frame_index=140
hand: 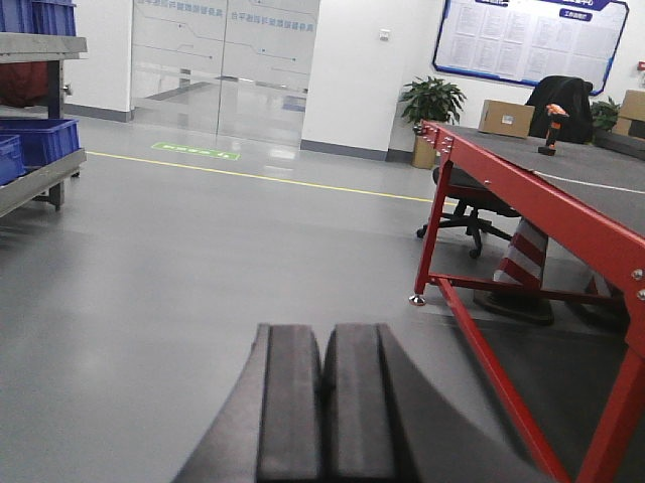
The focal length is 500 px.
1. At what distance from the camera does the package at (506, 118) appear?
2.32 m
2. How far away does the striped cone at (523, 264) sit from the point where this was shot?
2.22 m
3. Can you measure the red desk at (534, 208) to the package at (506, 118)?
1.19 m
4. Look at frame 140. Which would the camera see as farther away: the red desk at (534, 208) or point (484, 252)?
Point (484, 252)
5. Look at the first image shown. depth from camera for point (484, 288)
2.25 m
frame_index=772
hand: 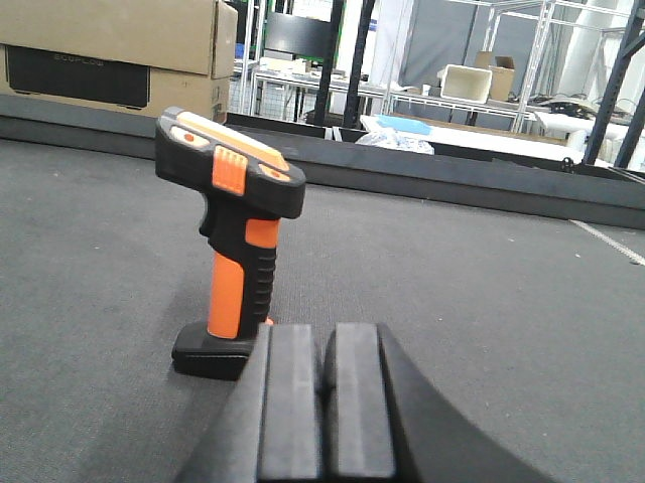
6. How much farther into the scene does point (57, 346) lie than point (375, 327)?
0.26 m
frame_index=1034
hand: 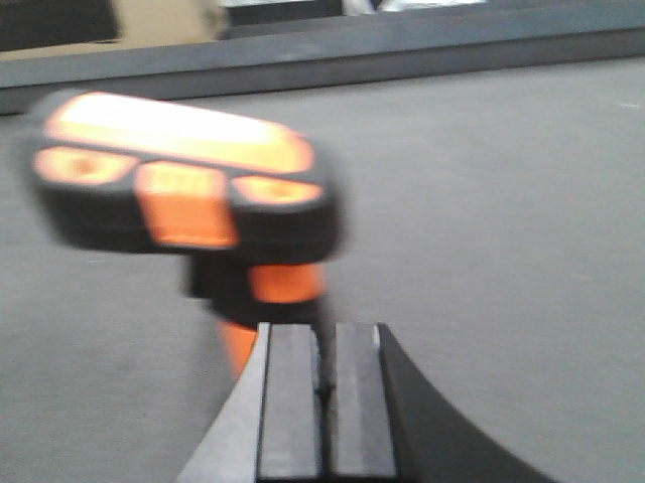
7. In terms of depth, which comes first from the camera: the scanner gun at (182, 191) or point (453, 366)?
The scanner gun at (182, 191)
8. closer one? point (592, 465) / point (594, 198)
Point (592, 465)
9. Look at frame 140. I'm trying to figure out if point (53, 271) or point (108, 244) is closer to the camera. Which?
Point (53, 271)
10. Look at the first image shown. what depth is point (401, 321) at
2.06 m
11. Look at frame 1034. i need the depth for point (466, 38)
0.73 m
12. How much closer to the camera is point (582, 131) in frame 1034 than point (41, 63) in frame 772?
0.33 m
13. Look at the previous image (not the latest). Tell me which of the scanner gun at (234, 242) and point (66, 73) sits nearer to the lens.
The scanner gun at (234, 242)
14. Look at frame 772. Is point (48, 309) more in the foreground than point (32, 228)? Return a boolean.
True
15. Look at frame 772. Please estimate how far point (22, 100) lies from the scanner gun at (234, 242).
0.74 m
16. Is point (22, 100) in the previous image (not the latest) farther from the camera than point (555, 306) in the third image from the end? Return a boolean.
False
